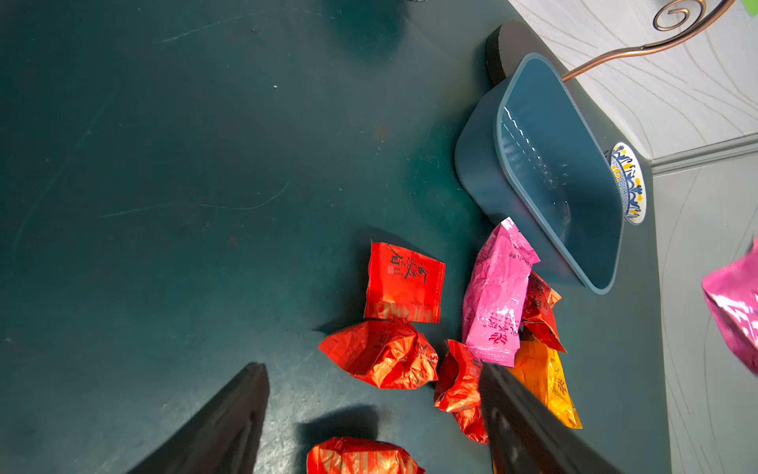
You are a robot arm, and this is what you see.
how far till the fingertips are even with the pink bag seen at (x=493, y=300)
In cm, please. ~12.9cm.
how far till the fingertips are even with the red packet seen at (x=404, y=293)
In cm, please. ~10.7cm.
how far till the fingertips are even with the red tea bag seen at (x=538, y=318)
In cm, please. ~13.6cm.
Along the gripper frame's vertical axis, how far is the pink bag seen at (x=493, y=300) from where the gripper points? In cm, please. Down by 7.5cm.
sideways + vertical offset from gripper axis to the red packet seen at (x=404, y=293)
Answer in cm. Right by 2.2cm; down by 5.0cm.
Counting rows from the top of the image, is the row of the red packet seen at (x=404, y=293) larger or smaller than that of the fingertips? Smaller.
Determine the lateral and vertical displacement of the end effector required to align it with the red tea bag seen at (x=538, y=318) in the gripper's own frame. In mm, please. Right by 161mm; down by 103mm.
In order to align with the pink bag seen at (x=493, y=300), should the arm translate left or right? Right.
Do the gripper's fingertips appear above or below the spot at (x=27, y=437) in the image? Above.
